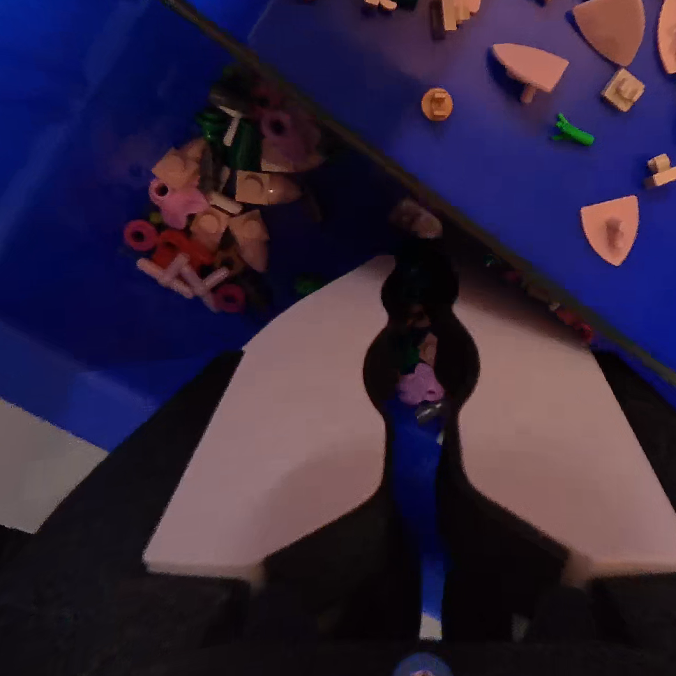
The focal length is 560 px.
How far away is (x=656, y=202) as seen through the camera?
0.468 feet

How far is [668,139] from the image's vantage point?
0.448ft

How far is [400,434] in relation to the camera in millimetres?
166

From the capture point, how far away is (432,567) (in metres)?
0.120

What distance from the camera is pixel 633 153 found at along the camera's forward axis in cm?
13.9

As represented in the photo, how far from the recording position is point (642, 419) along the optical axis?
0.076 meters

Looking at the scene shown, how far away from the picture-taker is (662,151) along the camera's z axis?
138mm

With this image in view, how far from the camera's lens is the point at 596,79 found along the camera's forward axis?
0.133 meters

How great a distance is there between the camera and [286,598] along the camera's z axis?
0.063 metres
